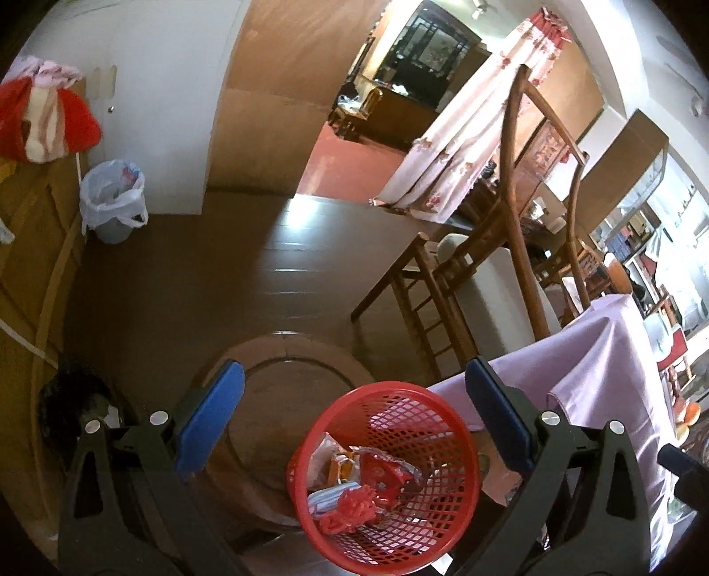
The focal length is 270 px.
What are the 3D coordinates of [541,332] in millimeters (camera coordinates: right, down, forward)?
(342, 89, 411)

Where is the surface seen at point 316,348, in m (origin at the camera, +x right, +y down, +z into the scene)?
(-0.066, 0.109, 0.451)

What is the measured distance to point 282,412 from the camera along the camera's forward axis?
0.36 meters

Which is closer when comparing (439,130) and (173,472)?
(173,472)

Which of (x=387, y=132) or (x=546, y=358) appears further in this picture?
(x=387, y=132)

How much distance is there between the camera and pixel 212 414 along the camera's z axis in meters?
0.08

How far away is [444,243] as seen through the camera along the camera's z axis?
2.262ft

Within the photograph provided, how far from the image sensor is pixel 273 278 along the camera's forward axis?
3.252 feet

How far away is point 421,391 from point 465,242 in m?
0.42

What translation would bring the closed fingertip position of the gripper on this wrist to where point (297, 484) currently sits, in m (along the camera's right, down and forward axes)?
(-0.044, 0.120, 0.035)

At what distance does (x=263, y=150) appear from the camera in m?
1.21

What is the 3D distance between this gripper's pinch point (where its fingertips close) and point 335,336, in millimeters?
843

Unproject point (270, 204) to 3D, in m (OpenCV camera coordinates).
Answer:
(-0.410, -0.383, 1.244)

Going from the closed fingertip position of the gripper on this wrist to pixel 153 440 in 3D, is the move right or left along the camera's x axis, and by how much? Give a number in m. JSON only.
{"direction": "left", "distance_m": 0.055}

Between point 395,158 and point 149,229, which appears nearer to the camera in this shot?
point 149,229

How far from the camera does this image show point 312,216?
133.0cm

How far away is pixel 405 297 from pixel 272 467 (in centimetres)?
57.4

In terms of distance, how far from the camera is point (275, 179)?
1372 mm

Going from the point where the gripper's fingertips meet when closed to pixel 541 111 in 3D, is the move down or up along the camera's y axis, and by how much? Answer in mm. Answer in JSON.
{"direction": "up", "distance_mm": 479}

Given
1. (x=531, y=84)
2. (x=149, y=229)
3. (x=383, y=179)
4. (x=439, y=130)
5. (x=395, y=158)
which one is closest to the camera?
(x=531, y=84)

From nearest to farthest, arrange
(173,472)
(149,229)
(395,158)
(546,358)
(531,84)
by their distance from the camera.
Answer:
(173,472) < (546,358) < (531,84) < (149,229) < (395,158)

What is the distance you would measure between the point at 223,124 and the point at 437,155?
51.64 inches

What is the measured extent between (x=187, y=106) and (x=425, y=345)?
3.363ft

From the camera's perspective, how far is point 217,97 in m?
0.64

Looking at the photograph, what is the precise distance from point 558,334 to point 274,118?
133.9 cm

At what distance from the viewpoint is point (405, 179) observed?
5.788 feet

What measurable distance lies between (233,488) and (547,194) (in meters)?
2.72
